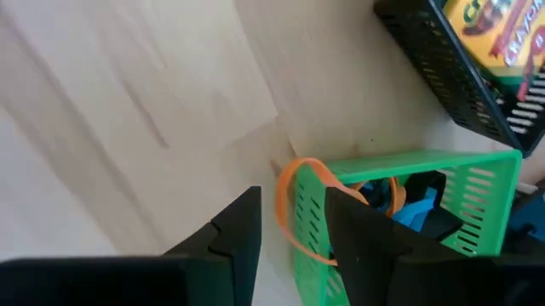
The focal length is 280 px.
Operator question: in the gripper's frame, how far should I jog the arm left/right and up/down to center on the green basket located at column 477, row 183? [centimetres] Go 14.1 centimetres to the right and 3.7 centimetres down.
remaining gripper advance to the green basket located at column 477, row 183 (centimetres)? About 8.5 centimetres, forward only.
